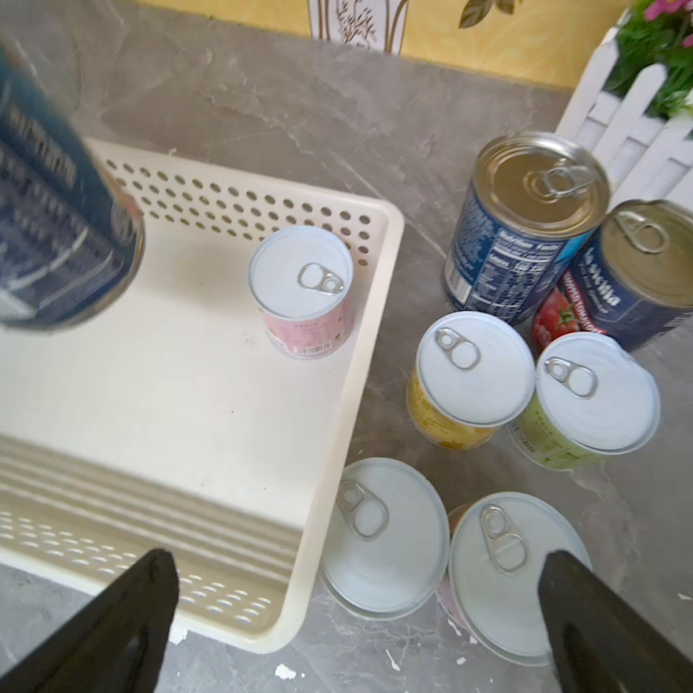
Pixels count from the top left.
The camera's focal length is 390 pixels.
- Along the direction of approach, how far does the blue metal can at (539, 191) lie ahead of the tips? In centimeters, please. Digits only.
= 19.9
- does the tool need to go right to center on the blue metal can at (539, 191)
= Yes.
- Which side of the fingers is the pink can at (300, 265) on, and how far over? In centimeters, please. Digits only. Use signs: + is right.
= -3.8
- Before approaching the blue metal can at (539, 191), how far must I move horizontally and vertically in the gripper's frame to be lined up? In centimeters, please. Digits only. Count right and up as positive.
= (11.6, 6.1)
